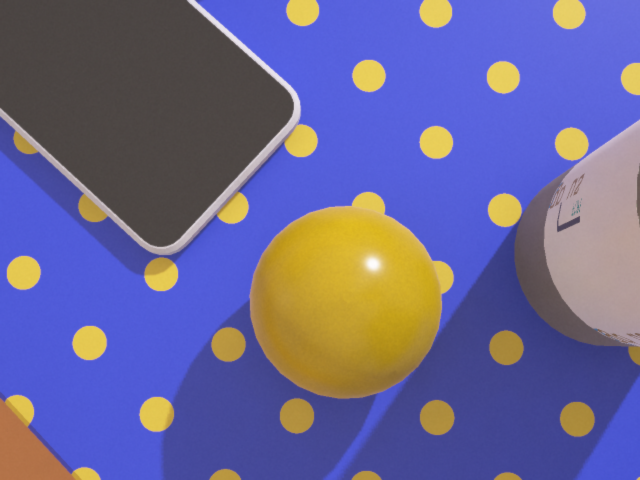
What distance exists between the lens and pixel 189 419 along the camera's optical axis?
0.952 feet

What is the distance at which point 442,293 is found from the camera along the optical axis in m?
0.295

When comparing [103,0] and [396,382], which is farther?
[103,0]

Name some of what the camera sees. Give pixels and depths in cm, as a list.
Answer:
- ball (345, 302): 23.7 cm

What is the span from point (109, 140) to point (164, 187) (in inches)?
0.94

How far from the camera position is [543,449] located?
28.9cm

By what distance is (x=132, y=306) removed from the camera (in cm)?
29.4

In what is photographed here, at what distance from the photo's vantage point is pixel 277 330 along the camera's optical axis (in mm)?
246

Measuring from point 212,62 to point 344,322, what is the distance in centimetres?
10.7

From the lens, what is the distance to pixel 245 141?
0.292 m

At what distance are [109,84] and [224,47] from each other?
40 millimetres

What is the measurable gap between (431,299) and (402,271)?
0.53 inches

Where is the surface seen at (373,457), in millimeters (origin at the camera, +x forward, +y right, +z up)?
(289, 17, -70)

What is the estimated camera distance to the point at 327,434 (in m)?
0.290

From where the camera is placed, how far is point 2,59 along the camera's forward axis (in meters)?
0.295

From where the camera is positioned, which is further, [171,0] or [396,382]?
[171,0]

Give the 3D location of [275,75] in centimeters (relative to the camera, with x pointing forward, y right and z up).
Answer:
(29.5, -1.5, 5.4)
